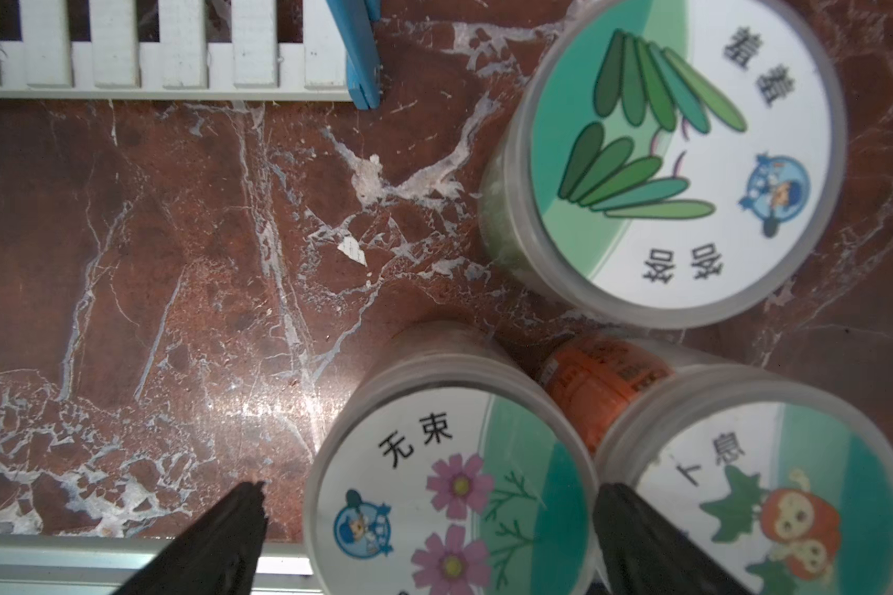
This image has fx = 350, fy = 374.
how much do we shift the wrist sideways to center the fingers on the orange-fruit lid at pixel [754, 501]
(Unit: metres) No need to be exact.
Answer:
0.09 m to the right.
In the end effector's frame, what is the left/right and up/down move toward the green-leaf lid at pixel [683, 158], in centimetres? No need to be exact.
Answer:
6 cm to the right and 8 cm up.
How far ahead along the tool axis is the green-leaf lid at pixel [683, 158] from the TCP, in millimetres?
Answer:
33 mm.
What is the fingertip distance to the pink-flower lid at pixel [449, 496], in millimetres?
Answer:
6 mm.
